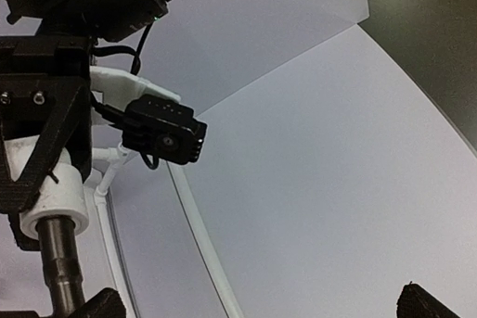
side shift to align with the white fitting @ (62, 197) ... Left by 0.098 m
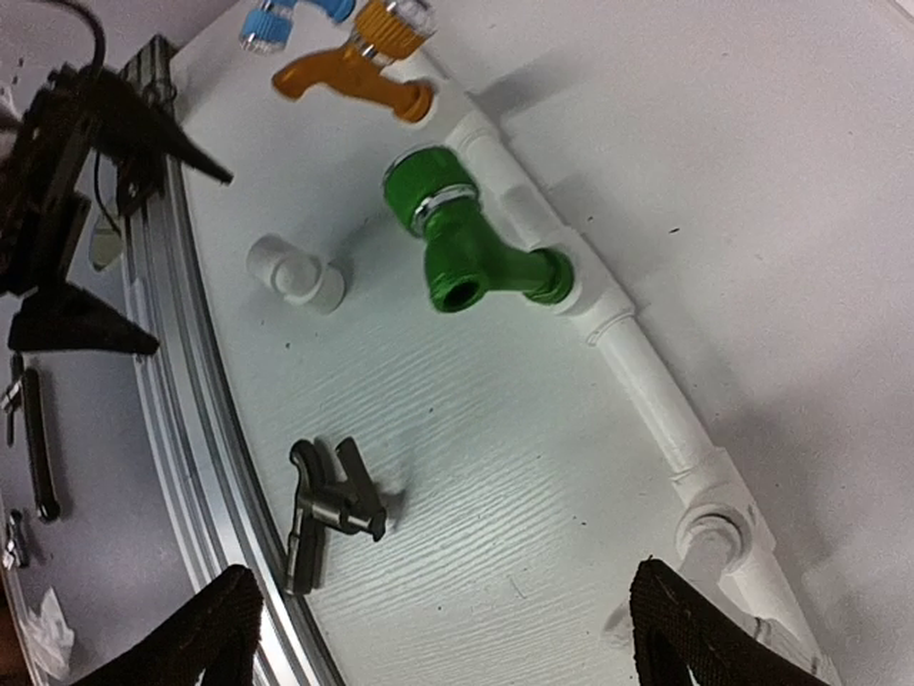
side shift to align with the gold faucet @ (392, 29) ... Left by 0.028 m
